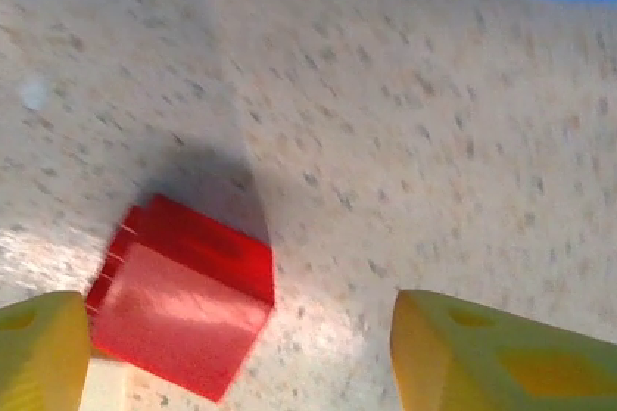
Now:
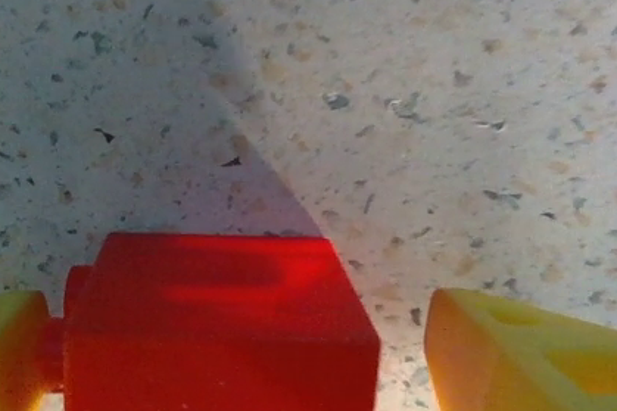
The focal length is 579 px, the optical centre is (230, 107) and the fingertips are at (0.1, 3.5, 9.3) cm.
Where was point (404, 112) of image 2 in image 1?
[343, 199]
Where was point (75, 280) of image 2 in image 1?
[129, 211]
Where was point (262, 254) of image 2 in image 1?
[233, 241]
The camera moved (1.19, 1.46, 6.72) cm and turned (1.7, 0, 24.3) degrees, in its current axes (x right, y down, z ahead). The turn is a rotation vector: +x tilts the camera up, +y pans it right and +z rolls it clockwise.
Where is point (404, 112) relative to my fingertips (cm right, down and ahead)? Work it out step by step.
Match in image 1: (343, 199)
Lens distortion: small
With the camera's turn undone = (343, 199) rotated by (-1.7, 0, -24.3) degrees = (375, 161)
Shift in y = 161 - 112 = 49 px
Pixels from centre = 161 - 107 = 54 px
Depth = (focal length * move down - pixels from centre * move ahead) / shift = (579 * 1.46 - 54 * 6.72) / 49 = (845.34 - 362.88) / 49 = 482.46 / 49 = 9.8 cm
Right of the camera = (x - centre x) * depth / focal length = (404 - 230) * 9.8 / 579 = 2.9 cm
Down from the camera = (y - centre y) * depth / focal length = (112 - 107) * 9.8 / 579 = 0.1 cm
From the fingertips = (right, down, depth) - fingertips = (2.9, 0.1, 9.8) - (0.1, 3.5, 9.3) = (2.8, -3.4, 0.5) cm
Is that point where the fingertips would close? no
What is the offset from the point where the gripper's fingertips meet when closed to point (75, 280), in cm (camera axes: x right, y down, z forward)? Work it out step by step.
Match in image 1: (129, 211)
Lens distortion: small
With the camera's turn undone = (129, 211) rotated by (-1.7, 0, -24.3) degrees = (184, 261)
Shift in x = 184 - 75 = 109 px
Pixels from centre = 184 - 230 = -46 px
Depth = (focal length * move right - pixels from centre * move ahead) / shift = (579 * 1.19 - (-46) * 6.72) / 109 = (689.01 - (-309.12)) / 109 = 998.13 / 109 = 9.2 cm
Right of the camera = (x - centre x) * depth / focal length = (75 - 230) * 9.2 / 579 = -2.5 cm
Down from the camera = (y - centre y) * depth / focal length = (280 - 107) * 9.2 / 579 = 2.7 cm
From the fingertips = (right, down, depth) - fingertips = (-2.5, 2.7, 9.2) - (0.1, 3.5, 9.3) = (-2.6, -0.8, -0.1) cm
Is that point where the fingertips would close? maybe
